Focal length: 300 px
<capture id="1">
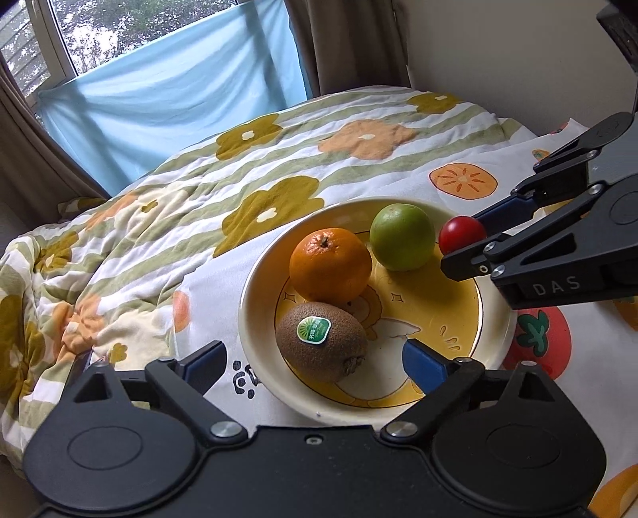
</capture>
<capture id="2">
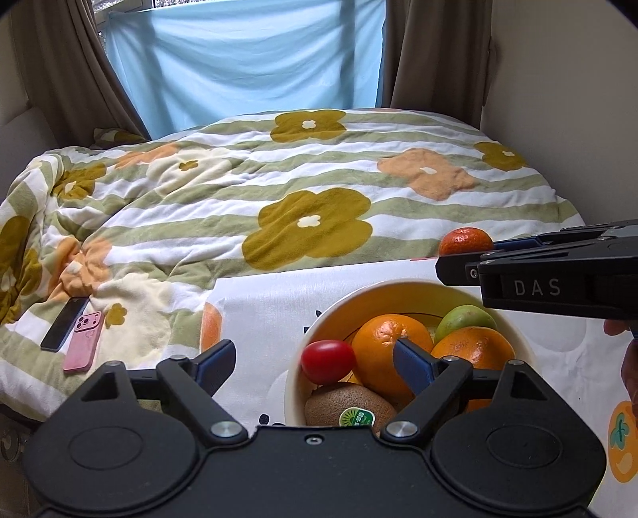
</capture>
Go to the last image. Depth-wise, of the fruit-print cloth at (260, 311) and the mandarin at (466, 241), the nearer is the mandarin.
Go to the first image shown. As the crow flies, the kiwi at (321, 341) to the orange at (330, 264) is six centimetres.
